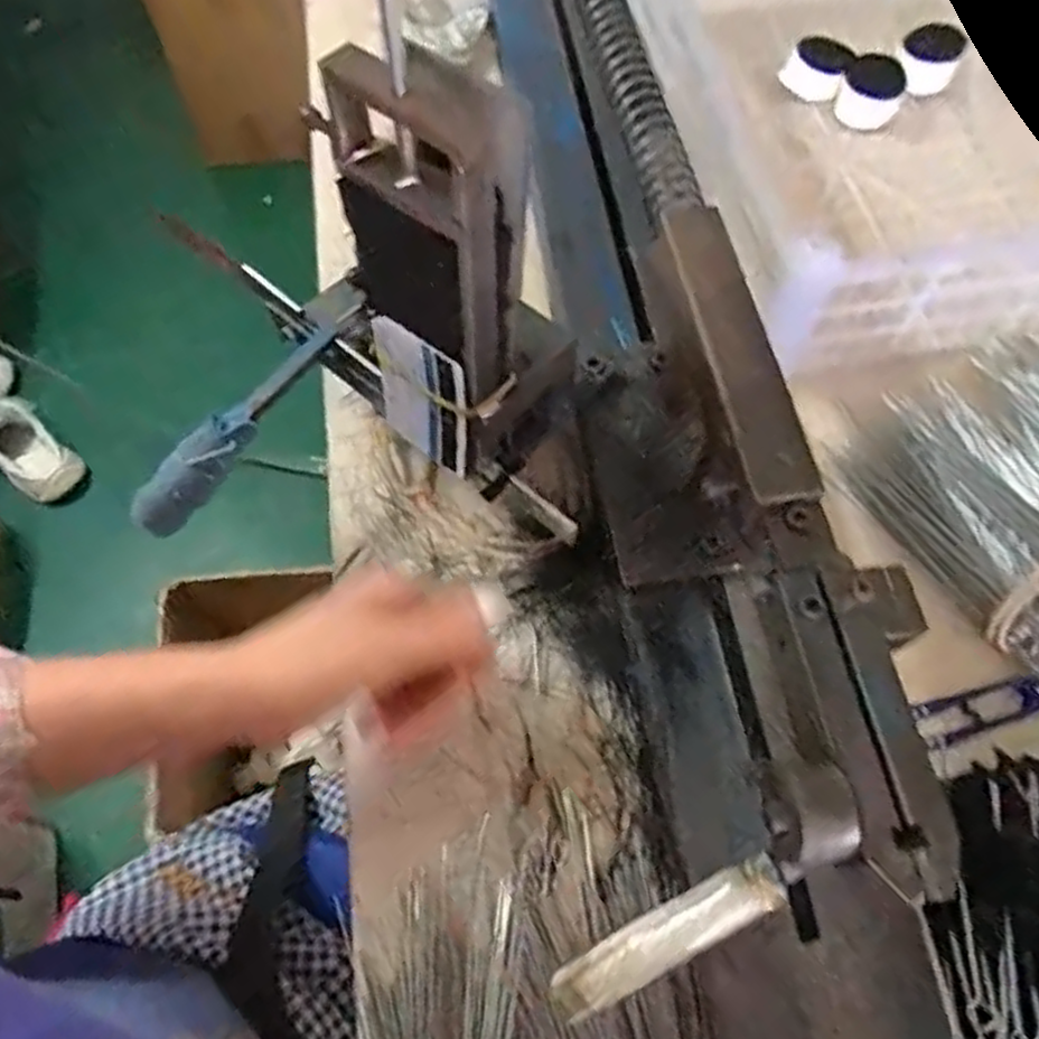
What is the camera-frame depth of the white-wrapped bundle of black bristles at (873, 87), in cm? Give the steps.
Edge pixels: (869, 52), (869, 132)
Actual size parallel to the image plane: about 6.3 cm
Size in the image = 132 - 52 = 80 px
Focal length: about 800 px
Depth = focal length * actual size / size in the image = 800 * 6.3 / 80 = 63.0 cm
